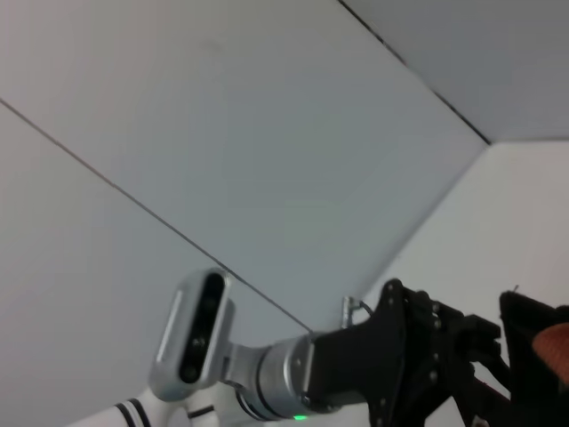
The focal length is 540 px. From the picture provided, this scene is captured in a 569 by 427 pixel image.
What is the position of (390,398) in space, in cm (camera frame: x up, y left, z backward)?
(-10.2, -5.5, -29.9)

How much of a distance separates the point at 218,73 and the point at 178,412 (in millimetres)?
457

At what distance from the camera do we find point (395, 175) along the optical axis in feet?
2.746

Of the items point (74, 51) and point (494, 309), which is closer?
point (494, 309)

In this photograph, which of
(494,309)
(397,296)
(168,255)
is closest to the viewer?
(397,296)

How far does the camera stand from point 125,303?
78.1 cm

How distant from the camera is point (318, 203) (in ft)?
2.685

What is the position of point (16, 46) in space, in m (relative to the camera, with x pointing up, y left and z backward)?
(0.218, 0.356, -0.705)

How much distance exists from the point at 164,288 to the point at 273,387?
0.435 meters

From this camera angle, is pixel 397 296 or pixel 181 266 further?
pixel 181 266

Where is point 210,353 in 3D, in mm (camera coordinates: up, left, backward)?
(-100, 58, -387)

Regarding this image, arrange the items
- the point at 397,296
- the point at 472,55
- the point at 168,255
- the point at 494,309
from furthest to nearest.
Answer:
1. the point at 168,255
2. the point at 472,55
3. the point at 494,309
4. the point at 397,296

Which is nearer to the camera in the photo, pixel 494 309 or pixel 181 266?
pixel 494 309

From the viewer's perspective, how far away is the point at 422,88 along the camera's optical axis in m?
0.826

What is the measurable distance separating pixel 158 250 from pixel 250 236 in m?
0.134

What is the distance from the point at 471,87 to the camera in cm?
74.3

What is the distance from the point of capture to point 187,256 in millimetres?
788

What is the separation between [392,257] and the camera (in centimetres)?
85.6

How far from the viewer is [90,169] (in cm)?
74.2

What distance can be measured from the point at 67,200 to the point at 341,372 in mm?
534

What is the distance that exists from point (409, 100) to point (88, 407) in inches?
26.05

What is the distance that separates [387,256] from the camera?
0.854m

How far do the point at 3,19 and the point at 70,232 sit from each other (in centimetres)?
28.9
